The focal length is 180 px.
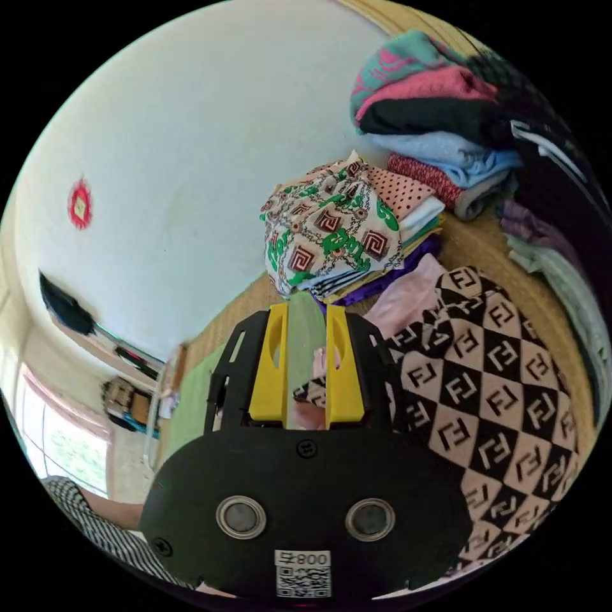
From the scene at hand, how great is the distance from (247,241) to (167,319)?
87.9 centimetres

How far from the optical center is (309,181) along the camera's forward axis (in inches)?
14.94

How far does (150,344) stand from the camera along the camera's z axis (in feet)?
4.099

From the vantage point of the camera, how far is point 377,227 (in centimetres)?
26.0

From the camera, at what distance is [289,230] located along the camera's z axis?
0.989ft

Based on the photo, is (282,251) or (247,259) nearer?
(282,251)

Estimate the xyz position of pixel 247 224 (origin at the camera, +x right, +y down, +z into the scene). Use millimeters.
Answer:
(-280, -400, 730)

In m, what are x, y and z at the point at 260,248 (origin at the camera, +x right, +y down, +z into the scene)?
(-0.240, -0.318, 0.842)

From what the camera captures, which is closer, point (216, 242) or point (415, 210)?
point (415, 210)

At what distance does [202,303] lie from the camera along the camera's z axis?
1.026m

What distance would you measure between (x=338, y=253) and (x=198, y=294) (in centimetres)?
101.2

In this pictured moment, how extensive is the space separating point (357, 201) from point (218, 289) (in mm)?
937

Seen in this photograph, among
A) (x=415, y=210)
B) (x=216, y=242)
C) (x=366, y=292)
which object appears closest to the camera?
(x=415, y=210)

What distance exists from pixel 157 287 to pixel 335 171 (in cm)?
114.9

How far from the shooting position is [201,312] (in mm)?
1082

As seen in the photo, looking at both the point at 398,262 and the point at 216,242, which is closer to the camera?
the point at 398,262

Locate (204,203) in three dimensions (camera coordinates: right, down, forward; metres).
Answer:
(-0.436, -0.458, 0.592)

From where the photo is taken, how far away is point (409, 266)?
1.096ft

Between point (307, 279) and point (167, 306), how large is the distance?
1.189m

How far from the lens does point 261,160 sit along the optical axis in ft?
1.627

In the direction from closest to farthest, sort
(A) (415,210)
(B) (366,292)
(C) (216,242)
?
(A) (415,210) → (B) (366,292) → (C) (216,242)

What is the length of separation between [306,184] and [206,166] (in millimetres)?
435

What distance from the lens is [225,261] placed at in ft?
2.806
